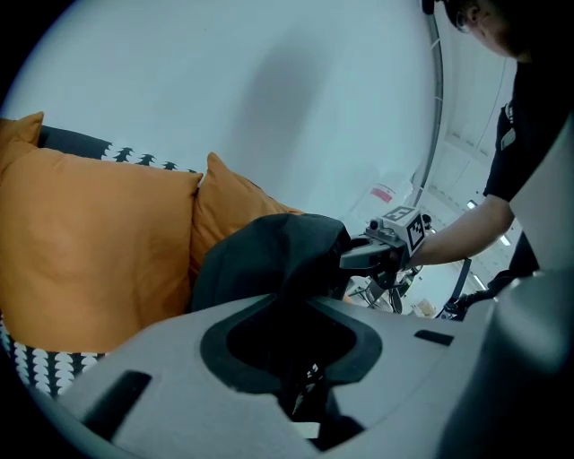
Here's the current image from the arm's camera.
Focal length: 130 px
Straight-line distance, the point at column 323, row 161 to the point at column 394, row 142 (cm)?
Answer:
75.3 centimeters.
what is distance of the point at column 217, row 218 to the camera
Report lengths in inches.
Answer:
10.4 inches.
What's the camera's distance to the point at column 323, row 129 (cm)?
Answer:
46.9 centimeters.
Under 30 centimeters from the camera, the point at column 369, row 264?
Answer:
Yes.
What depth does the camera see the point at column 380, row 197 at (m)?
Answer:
0.832 meters.
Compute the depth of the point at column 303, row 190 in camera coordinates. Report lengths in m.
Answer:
0.636 meters.
